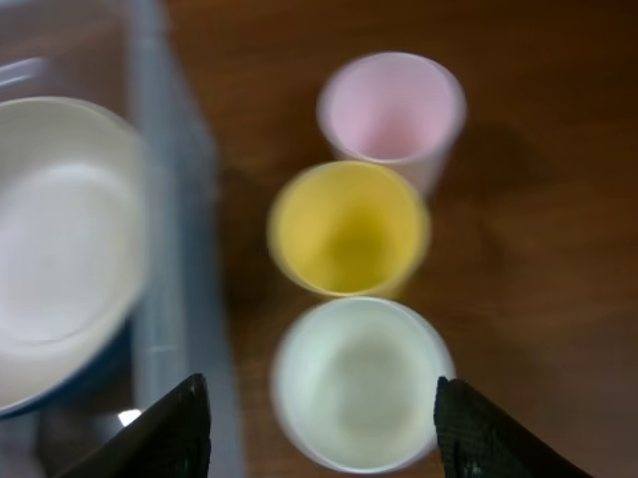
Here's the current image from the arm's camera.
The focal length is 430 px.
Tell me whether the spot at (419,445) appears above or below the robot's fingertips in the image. Below.
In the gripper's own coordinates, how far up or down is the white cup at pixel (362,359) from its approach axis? Down by 0.106 m.
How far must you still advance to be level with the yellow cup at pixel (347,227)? 0.194 m.
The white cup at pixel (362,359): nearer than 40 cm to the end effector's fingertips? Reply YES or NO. YES.
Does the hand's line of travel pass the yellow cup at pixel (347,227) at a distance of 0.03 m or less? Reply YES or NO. NO.
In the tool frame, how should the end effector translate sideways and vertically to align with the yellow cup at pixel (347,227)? Right by 0.008 m, down by 0.043 m.
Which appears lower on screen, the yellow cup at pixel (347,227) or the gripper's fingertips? The gripper's fingertips.
